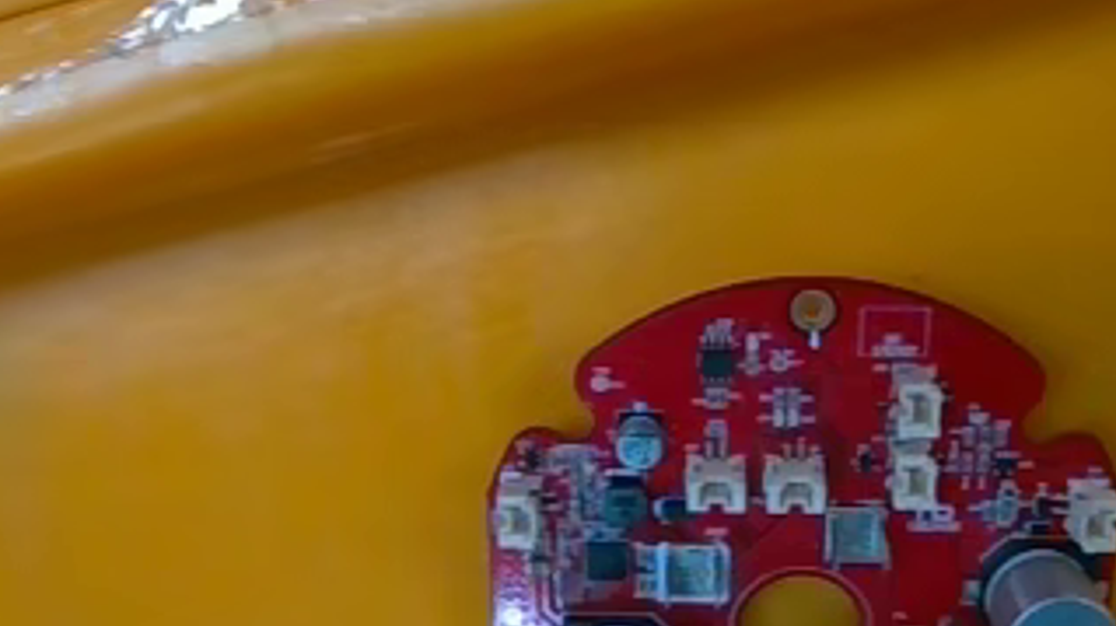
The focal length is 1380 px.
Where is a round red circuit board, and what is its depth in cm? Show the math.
Pixel: (802, 564)
Edges: (489, 516), (1110, 596)
Apparent size = sqrt((1110 - 489)**2 + (596 - 516)**2) = 626 px
Physical size ~ 8.6 cm
Distance from the camera = focal length * physical size / apparent size = 1380 * 8.6 / 626 = 19.0 cm
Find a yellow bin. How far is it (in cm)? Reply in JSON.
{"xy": [180, 592], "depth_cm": 21.0}
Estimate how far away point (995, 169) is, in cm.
19.9
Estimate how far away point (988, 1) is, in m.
0.195
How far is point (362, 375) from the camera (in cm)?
20.4
